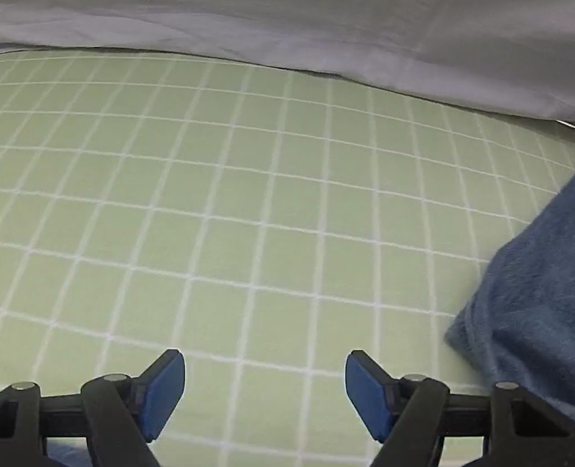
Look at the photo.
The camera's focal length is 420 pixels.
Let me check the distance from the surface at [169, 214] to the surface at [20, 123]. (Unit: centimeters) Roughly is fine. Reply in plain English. Around 19cm.
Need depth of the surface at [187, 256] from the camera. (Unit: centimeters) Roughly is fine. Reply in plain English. That's 25cm.
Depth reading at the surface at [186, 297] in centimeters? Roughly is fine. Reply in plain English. 24cm or so.
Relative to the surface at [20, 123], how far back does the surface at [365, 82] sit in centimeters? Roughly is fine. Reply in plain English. Approximately 7cm.
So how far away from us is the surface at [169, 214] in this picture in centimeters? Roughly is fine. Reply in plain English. The depth is 27cm.
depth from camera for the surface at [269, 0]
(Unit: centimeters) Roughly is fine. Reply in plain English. Looks like 35cm.
